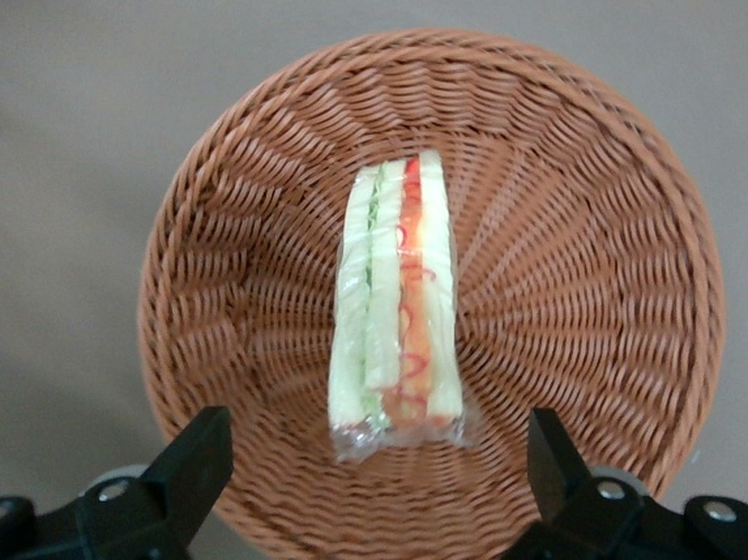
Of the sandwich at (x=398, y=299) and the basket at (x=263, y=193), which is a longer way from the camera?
The basket.
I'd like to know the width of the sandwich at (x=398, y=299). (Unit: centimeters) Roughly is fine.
Looks like 5cm.
